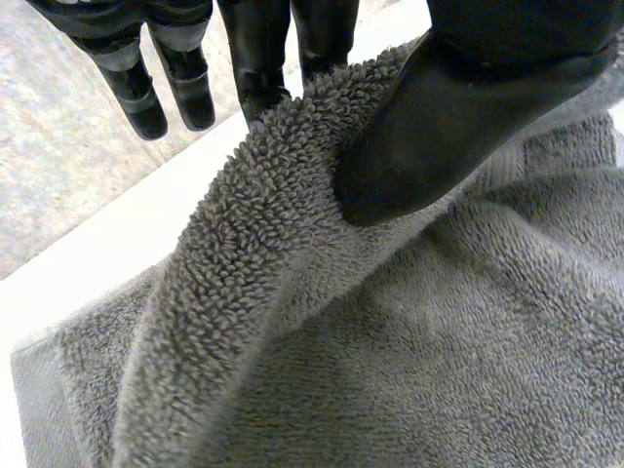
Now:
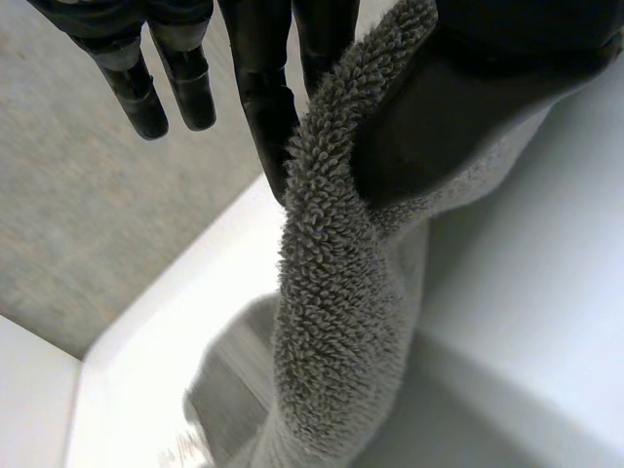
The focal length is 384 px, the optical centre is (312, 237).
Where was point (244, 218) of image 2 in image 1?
[77, 257]
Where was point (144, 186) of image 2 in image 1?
out of view
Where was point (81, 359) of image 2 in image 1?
out of view
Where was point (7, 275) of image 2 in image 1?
out of view
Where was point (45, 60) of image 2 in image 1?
out of view
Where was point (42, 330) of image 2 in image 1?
out of view
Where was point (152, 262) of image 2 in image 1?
out of view
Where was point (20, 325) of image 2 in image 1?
out of view
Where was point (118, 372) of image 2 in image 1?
out of view
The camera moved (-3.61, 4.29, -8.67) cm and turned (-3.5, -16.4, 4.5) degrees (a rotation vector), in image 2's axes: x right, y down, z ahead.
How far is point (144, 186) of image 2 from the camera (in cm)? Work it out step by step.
Same point in image 1: out of view, so can't triangulate
Estimated depth ≈ 65.9 cm
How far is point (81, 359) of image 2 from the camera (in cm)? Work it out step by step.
Same point in image 1: out of view, so can't triangulate
Estimated depth ≈ 66.1 cm
